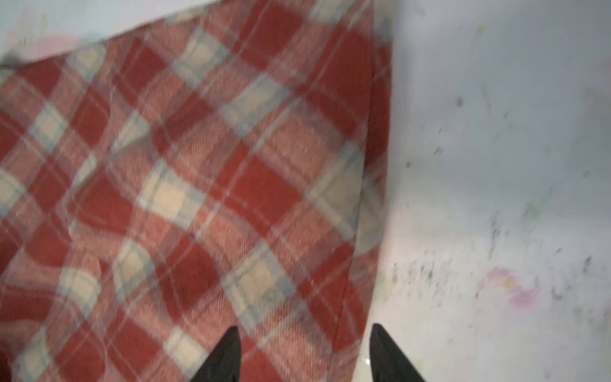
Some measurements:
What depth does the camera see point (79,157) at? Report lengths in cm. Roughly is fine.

about 26 cm

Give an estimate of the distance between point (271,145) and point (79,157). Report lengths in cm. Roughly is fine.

about 23 cm

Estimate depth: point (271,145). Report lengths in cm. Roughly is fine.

about 19 cm

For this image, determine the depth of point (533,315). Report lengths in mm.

about 153 mm

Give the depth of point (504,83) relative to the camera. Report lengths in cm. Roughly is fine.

about 16 cm

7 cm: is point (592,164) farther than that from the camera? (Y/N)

Y

